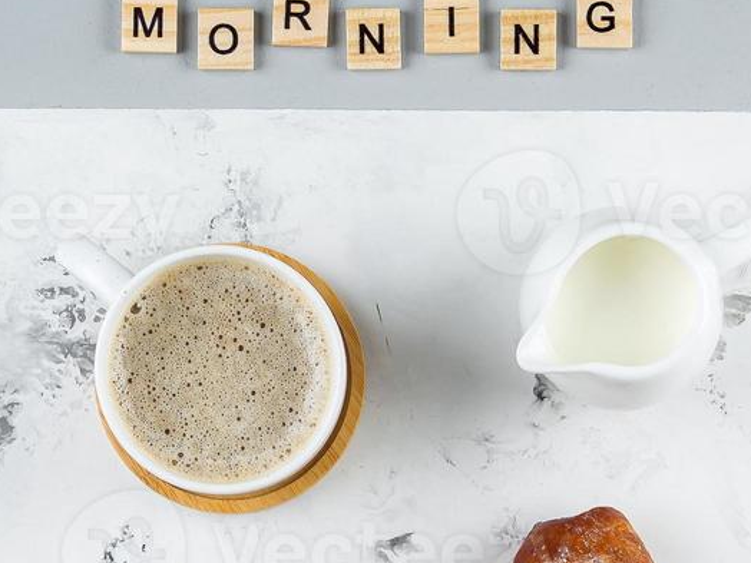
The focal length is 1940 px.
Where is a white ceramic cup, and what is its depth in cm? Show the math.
Location: (122, 298)
Edge pixels: (56, 249), (326, 441)
Size in pixels = √((326 - 56)² + (441 - 249)²) = 331 px
True size ≈ 11.2 cm
Depth = focal length · true size / size in pixels = 1940 · 11.2 / 331 = 65.6 cm
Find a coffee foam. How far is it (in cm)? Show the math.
Location: (221, 370)
Edge pixels: (175, 267), (267, 473)
Size in pixels = √((267 - 175)² + (473 - 267)²) = 226 px
True size ≈ 7.6 cm
Depth = focal length · true size / size in pixels = 1940 · 7.6 / 226 = 65.2 cm
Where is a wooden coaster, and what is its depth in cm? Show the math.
Location: (317, 462)
Edge pixels: (199, 510), (354, 327)
Size in pixels = √((354 - 199)² + (510 - 327)²) = 240 px
True size ≈ 8.6 cm
Depth = focal length · true size / size in pixels = 1940 · 8.6 / 240 = 69.5 cm
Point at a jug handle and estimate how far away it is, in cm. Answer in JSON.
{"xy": [744, 244], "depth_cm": 65.2}
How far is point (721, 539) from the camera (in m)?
0.713
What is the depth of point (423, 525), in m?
0.717
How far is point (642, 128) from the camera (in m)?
0.742
